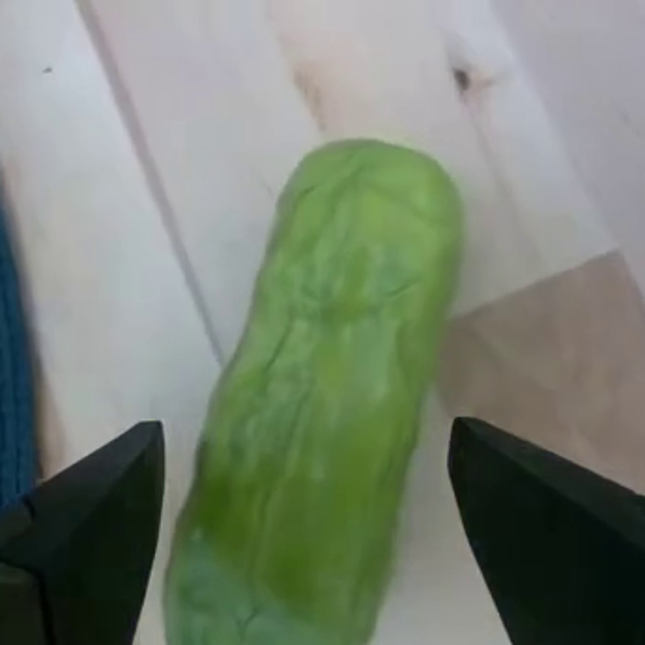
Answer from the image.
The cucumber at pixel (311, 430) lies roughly 1 centimeter from the fingertips.
